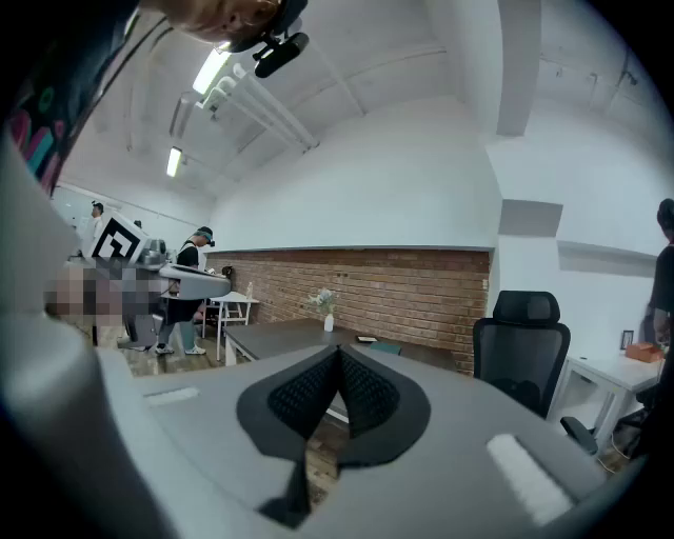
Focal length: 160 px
The spot at (279, 137) is how far from the camera?
about 152 cm
From this vantage point, how far off is the spot at (389, 146)?
about 115 cm
Estimate how far the spot at (389, 146) lies from the spot at (398, 334) in the physical scene.
about 151 cm
Compare the depth of the spot at (301, 342) and the spot at (245, 198). Which is farther?
the spot at (245, 198)
Camera-to-spot at (256, 186) range?
about 233 cm
Which of these is closer to the viewer: the spot at (398, 334) or the spot at (325, 271)?
the spot at (398, 334)
